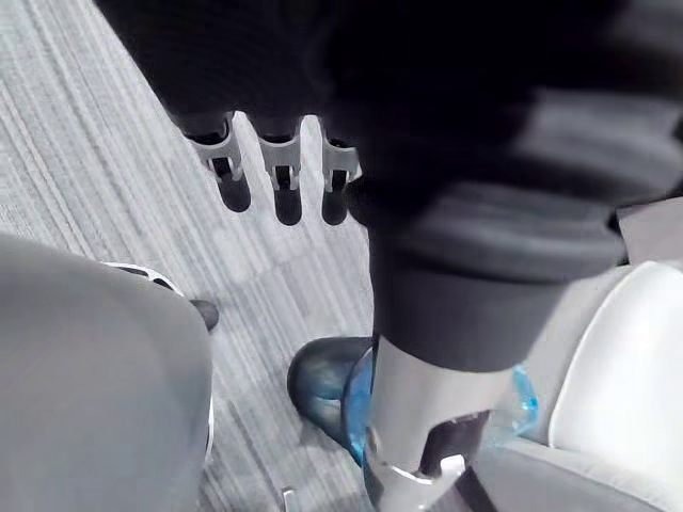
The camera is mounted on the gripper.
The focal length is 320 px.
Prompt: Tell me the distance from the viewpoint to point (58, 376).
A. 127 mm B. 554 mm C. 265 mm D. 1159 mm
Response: A. 127 mm

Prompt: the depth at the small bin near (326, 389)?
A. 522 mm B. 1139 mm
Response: A. 522 mm

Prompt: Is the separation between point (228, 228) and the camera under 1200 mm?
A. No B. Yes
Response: B. Yes

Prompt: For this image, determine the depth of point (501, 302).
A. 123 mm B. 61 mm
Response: B. 61 mm

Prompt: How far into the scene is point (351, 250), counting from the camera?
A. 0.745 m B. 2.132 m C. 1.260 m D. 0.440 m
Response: A. 0.745 m

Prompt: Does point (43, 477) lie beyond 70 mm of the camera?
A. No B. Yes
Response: B. Yes

